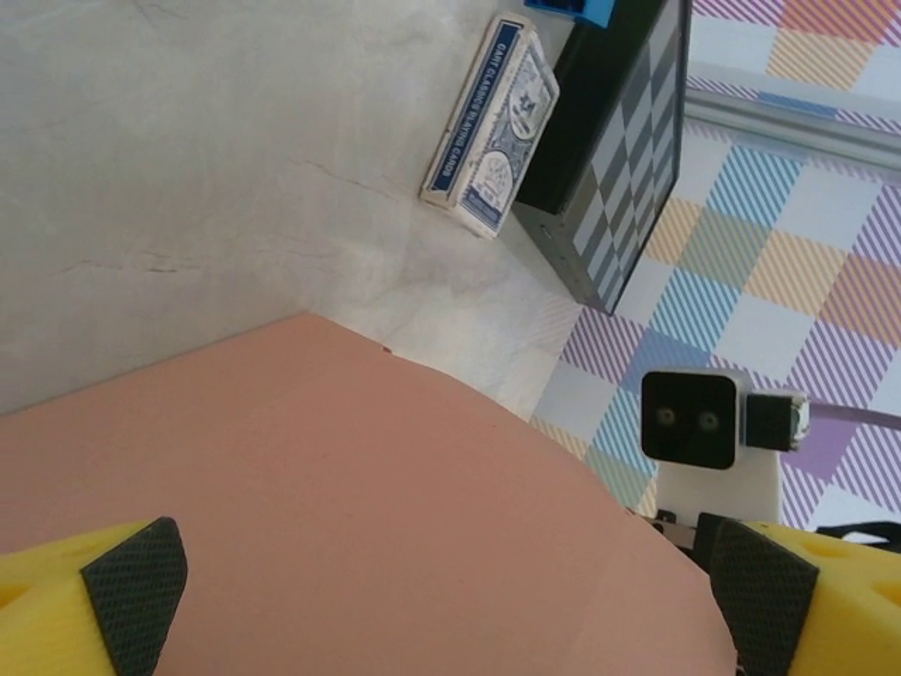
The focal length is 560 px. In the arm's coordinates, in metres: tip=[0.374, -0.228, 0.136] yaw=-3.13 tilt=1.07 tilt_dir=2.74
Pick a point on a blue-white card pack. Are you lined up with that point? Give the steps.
Blue-white card pack: pixel (511, 92)
Spot straight below the gripper: (40, 310)
Gap right in the picture ≈ 0.204 m
Gap up in the picture ≈ -0.013 m (measured parallel to the ground, though from here the point appears above the landing spot)
Picture right, in the arm's axes = (cos(yaw), sin(yaw)) = (cos(-3.13), sin(-3.13)) = (-1.000, -0.012)
Picture up, in the arm's axes = (-sin(yaw), cos(yaw)) = (0.012, -1.000)
Move = gap right · picture right + gap up · picture up = 0.204 · (-1.000, -0.012) + (-0.013) · (0.012, -1.000) = (-0.204, 0.011) m
Goal = tip + move = (0.374, -0.228) + (-0.204, 0.011) = (0.170, -0.217) m
Length of the move = √((-0.204)² + 0.011²) = 0.204 m
Lined up (within 0.02 m)? 0.204 ≥ 0.02, so no
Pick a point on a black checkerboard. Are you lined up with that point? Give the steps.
Black checkerboard: pixel (593, 238)
Spot straight below the gripper: (40, 310)
Gap right in the picture ≈ 0.319 m
Gap up in the picture ≈ -0.159 m (measured parallel to the ground, though from here the point appears above the landing spot)
Picture right, in the arm's axes = (cos(yaw), sin(yaw)) = (cos(-3.13), sin(-3.13)) = (-1.000, -0.012)
Picture up, in the arm's axes = (-sin(yaw), cos(yaw)) = (0.012, -1.000)
Move = gap right · picture right + gap up · picture up = 0.319 · (-1.000, -0.012) + (-0.159) · (0.012, -1.000) = (-0.321, 0.155) m
Goal = tip + move = (0.374, -0.228) + (-0.321, 0.155) = (0.053, -0.073) m
Length of the move = √((-0.321)² + 0.155²) = 0.356 m
Lined up (within 0.02 m)? 0.356 ≥ 0.02, so no
